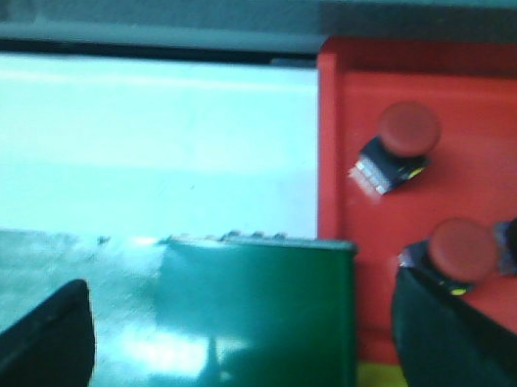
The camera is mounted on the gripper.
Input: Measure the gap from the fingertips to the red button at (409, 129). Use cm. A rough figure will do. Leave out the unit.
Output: 22
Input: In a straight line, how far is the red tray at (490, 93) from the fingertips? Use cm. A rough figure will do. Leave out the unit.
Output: 35
